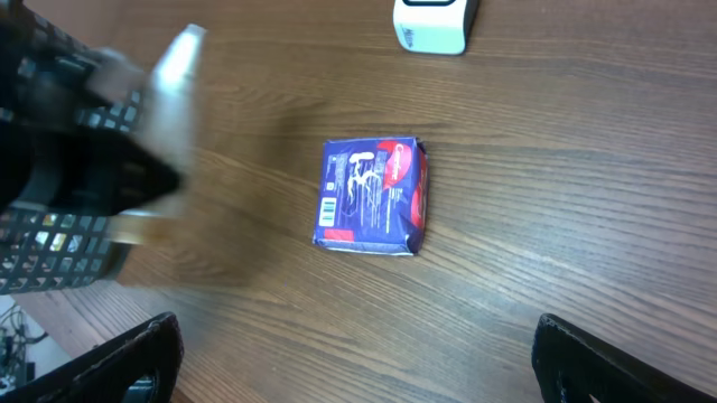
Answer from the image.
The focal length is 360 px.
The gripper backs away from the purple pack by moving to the left.
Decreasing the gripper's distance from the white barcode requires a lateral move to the left.
